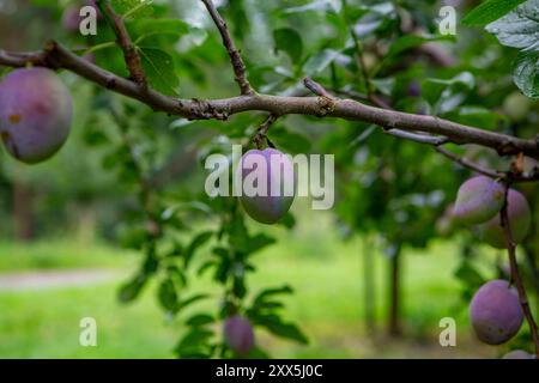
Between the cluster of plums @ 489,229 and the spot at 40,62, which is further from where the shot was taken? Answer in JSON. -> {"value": "cluster of plums @ 489,229"}
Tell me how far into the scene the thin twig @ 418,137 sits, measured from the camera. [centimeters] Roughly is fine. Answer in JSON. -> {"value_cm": 65}
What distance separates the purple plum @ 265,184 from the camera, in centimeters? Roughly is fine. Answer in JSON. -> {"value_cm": 56}
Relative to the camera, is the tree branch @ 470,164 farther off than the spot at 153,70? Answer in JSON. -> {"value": true}
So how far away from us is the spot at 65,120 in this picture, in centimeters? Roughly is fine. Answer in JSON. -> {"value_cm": 54}
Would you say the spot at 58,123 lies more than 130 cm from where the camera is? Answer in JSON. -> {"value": false}
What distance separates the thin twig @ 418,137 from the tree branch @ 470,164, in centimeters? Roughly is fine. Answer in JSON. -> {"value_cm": 8}
